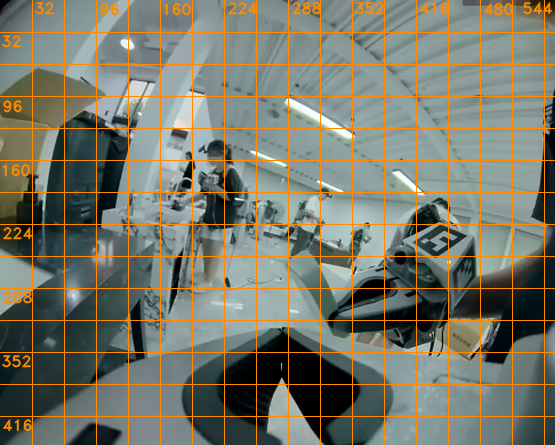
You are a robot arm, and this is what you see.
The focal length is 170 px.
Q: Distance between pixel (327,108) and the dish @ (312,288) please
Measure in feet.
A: 10.1
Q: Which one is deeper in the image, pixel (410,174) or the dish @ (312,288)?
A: pixel (410,174)
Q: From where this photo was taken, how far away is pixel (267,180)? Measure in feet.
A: 15.0
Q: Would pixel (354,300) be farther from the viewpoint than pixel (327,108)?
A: no
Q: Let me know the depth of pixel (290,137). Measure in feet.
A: 12.8
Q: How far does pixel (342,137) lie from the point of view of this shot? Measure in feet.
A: 10.5
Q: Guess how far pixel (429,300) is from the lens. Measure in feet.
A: 0.4
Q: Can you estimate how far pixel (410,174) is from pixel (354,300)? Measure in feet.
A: 14.4
